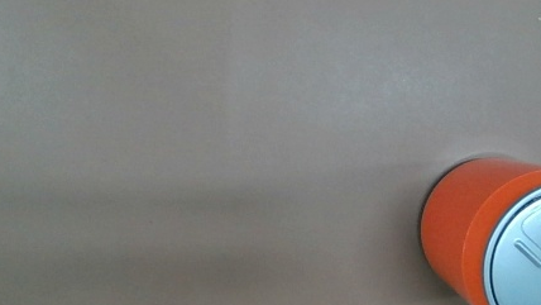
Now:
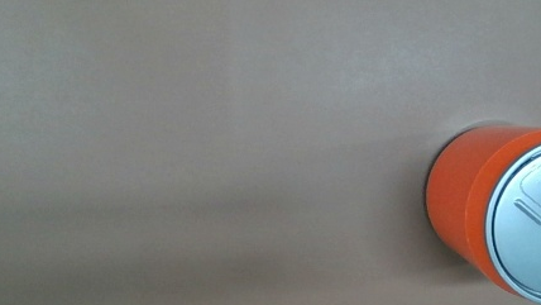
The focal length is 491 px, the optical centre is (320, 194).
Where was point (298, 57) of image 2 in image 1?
[299, 77]
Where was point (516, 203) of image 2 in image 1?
[516, 244]
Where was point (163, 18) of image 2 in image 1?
[163, 28]
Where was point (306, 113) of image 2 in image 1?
[304, 134]
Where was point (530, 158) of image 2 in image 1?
[532, 199]
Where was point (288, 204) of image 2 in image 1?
[280, 225]
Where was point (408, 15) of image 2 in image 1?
[413, 42]
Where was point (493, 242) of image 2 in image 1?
[490, 282]
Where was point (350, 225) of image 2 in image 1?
[342, 251]
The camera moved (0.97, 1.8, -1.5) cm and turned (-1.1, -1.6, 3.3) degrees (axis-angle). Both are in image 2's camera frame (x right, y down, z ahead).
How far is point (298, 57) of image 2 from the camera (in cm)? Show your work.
Match in image 1: (299, 77)
Lens distortion: small
Corrected for the turn = (299, 77) rotated by (1.1, 1.6, -3.3) degrees = (306, 68)
Parallax in y = 68 - 57 = 11 px
Pixels from centre = 68 - 194 = -126 px
Depth = (focal length × move down - pixels from centre × move ahead) / parallax = (491 × 1.8 - (-126) × (-1.5)) / 11 = (883.8 - 189) / 11 = 694.8 / 11 = 63.2 cm
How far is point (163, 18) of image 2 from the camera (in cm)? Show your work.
Match in image 1: (163, 28)
Lens distortion: small
Corrected for the turn = (163, 28) rotated by (1.1, 1.6, -3.3) degrees = (168, 28)
Parallax in y = 28 - 18 = 10 px
Pixels from centre = 28 - 194 = -166 px
Depth = (focal length × move down - pixels from centre × move ahead) / parallax = (491 × 1.8 - (-166) × (-1.5)) / 10 = (883.8 - 249) / 10 = 634.8 / 10 = 63.5 cm
